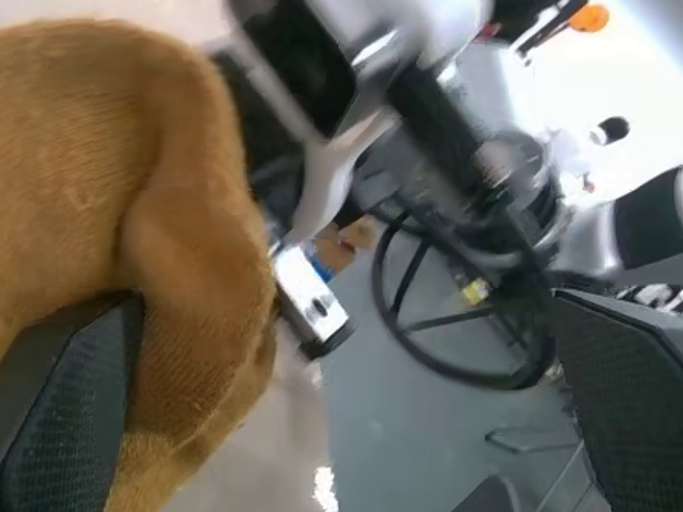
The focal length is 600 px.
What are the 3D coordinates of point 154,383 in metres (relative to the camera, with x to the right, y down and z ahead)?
(-0.030, 0.021, 0.095)

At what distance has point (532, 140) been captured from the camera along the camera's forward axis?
0.229m

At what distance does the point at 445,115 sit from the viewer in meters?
0.112

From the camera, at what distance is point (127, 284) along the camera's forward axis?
9.3 centimetres

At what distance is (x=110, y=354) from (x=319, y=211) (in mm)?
94

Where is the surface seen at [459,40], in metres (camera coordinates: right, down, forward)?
(0.020, -0.037, 0.106)

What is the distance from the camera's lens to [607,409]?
0.085m

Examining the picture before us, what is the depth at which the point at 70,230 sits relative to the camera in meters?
0.087

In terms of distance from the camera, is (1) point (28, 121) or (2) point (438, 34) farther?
(2) point (438, 34)

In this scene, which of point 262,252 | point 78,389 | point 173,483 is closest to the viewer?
point 78,389

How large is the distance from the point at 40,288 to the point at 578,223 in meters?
0.281

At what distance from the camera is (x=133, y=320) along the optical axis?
88 millimetres

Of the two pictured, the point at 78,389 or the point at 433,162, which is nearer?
the point at 78,389

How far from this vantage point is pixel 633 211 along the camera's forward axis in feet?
1.026

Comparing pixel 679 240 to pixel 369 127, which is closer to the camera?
pixel 369 127

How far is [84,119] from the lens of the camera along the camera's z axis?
8.4 centimetres

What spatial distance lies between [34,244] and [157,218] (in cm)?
1.8

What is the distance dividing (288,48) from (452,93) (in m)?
0.031

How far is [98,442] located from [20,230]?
0.107 ft

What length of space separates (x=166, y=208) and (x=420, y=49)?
50 mm

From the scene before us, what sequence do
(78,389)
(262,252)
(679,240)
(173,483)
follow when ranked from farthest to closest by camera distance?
(679,240)
(173,483)
(262,252)
(78,389)

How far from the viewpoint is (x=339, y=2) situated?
0.099 metres

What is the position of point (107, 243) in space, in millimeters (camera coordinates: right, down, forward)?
(-36, -2, 90)
